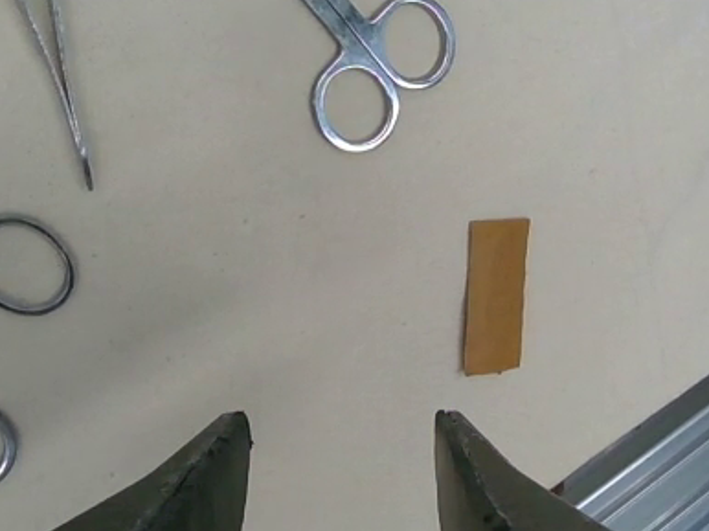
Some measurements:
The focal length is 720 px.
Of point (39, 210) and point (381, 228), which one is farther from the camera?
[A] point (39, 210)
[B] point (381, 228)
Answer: [B]
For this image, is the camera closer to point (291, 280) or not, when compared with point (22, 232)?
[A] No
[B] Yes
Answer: [A]
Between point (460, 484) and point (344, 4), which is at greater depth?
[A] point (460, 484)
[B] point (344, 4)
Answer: [B]
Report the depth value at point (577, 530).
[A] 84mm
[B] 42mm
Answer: [A]
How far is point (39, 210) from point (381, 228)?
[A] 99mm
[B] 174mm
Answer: [A]
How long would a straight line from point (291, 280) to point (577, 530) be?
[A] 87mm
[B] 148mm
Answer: [B]
